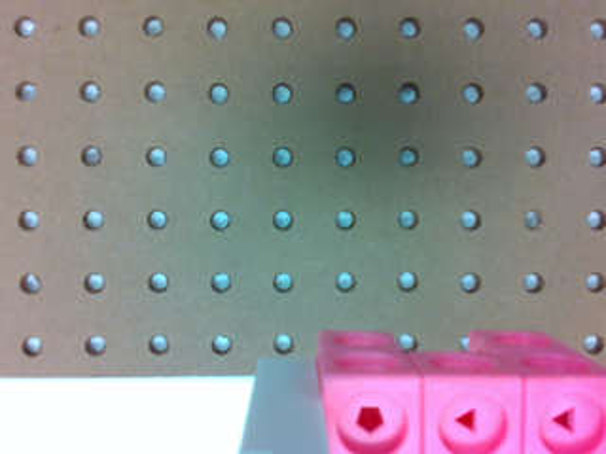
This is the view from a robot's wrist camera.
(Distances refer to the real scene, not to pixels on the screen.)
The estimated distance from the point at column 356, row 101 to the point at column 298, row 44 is 0.03 metres.
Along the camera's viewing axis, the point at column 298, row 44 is 0.23 metres out.
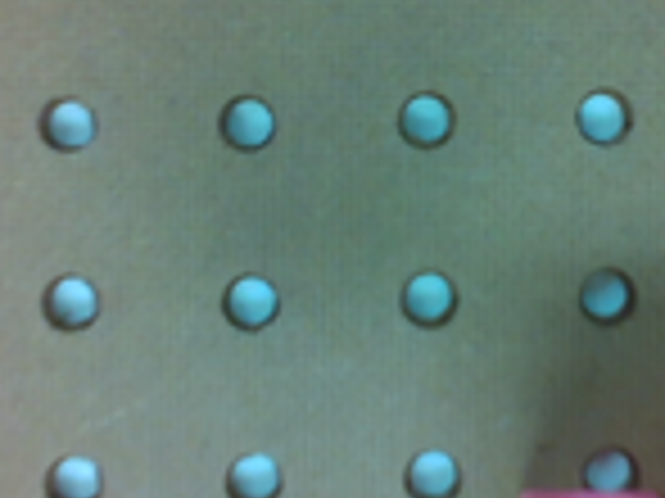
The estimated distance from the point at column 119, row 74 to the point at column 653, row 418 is 0.09 metres.
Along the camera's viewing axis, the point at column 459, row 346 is 0.20 metres out.
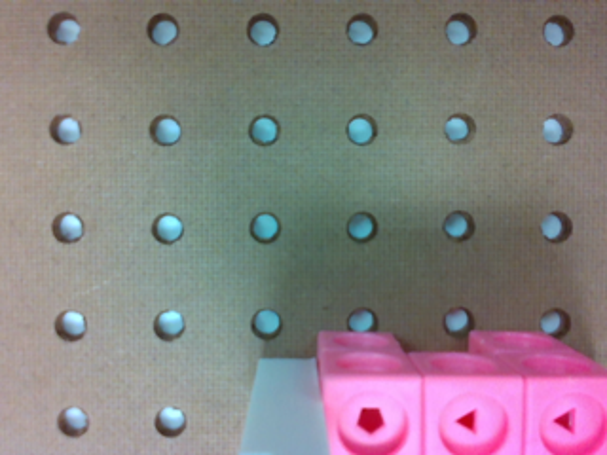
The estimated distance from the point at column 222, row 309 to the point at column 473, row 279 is 0.07 metres.
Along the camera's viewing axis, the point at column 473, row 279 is 0.15 metres out.
